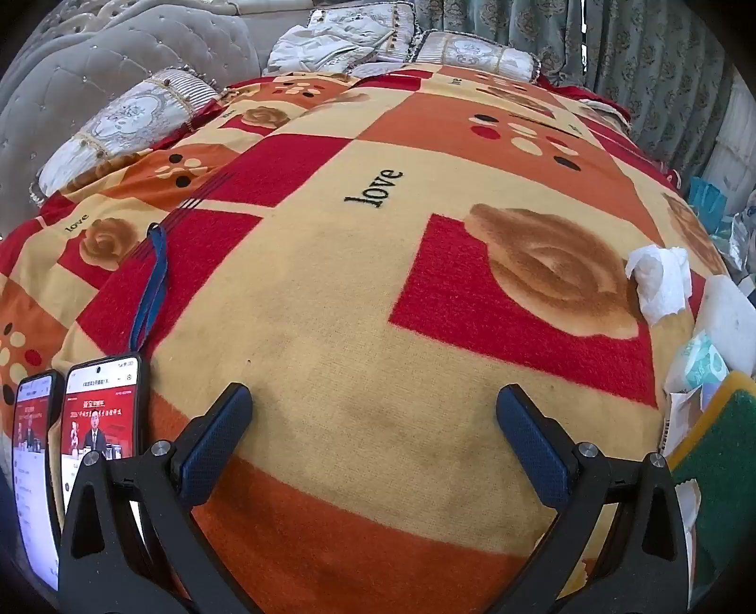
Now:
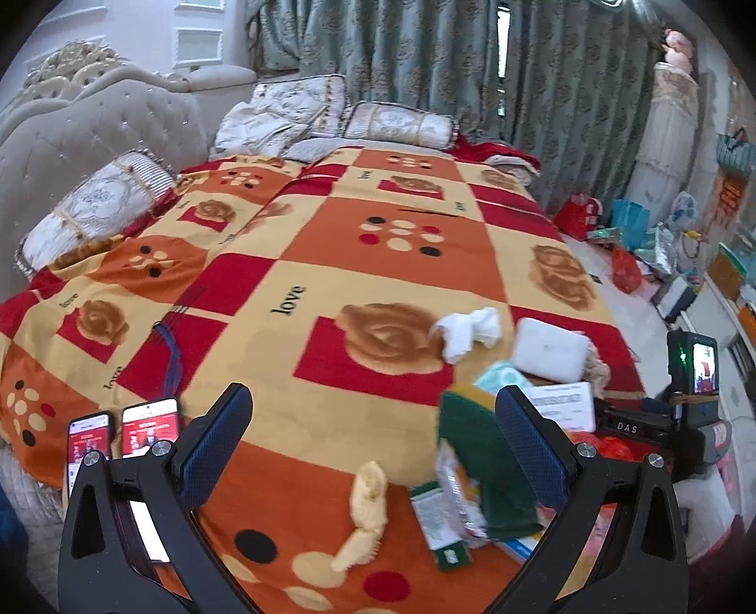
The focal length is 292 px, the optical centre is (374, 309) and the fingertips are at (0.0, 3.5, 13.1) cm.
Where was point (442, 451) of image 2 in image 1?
[683, 501]
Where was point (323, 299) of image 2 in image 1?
[436, 191]
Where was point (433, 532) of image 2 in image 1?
out of view
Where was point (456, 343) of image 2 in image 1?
[670, 291]
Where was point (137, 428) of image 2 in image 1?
[80, 409]
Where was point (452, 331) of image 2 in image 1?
[665, 273]
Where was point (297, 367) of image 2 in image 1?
[399, 303]
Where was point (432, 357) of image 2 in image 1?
[624, 312]
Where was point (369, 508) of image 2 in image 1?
out of view
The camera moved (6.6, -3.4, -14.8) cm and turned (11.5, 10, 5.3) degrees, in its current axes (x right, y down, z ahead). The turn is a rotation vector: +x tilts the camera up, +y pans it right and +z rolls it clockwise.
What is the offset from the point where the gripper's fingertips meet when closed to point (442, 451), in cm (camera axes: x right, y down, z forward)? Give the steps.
Same point in image 1: (683, 501)
Lens distortion: too large to triangulate
Estimated depth ≈ 19.8 cm
Right of the camera ≈ 5.1 cm
Down from the camera ≈ 10.8 cm
From the fingertips = (right, down, depth) - fingertips = (5.1, 10.8, 19.8) - (0.0, 3.5, 13.1) = (5.1, 7.3, 6.7) cm
If I closed now, would that point be between the fingertips? no
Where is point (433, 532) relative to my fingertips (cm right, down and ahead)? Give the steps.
Same point in image 1: out of view, so can't triangulate
Estimated depth ≈ 16.0 cm
Right of the camera ≈ 4.2 cm
Down from the camera ≈ 16.0 cm
From the fingertips = (right, down, depth) - fingertips = (4.2, 16.0, 16.0) - (0.0, 3.5, 13.1) = (4.2, 12.5, 2.9) cm
If I closed now, would that point be between the fingertips? no
